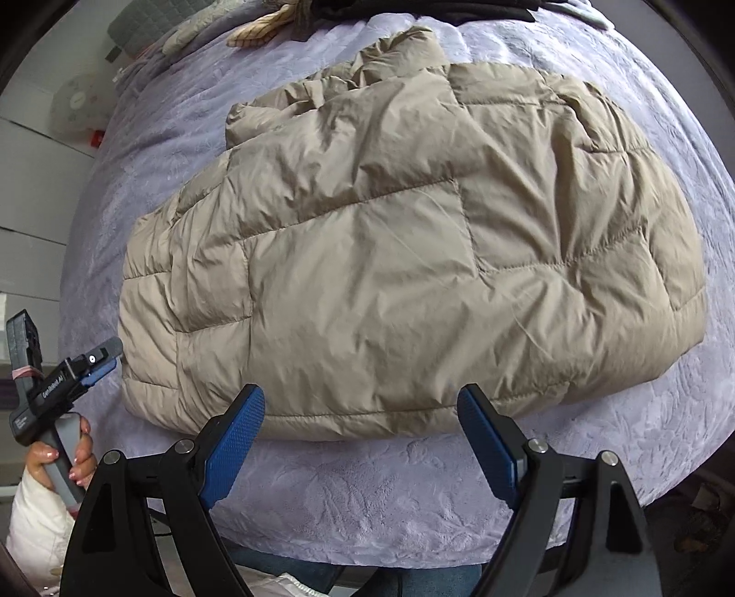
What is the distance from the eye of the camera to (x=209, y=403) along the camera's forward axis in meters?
0.208

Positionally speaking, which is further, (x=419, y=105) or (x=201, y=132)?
(x=201, y=132)

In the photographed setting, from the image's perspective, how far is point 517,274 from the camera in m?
0.129

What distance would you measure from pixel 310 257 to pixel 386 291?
0.171 ft

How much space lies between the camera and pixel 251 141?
0.649 feet

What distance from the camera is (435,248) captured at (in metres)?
0.143

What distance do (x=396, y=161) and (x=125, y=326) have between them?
31.6cm

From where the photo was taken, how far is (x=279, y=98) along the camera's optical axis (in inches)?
8.98

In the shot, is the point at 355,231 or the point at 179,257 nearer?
the point at 355,231

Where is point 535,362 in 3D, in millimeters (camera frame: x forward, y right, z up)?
(118, 86, -24)

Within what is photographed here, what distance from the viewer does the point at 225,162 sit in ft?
0.690

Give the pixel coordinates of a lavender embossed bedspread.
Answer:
(377, 501)

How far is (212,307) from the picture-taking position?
19.8 cm

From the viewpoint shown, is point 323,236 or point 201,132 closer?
point 323,236

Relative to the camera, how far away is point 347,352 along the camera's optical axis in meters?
0.159

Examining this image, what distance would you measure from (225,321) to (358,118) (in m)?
0.177

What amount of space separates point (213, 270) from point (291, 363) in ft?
0.318

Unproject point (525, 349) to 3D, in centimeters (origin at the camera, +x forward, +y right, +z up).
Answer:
(12.1, 8.1, -1.7)
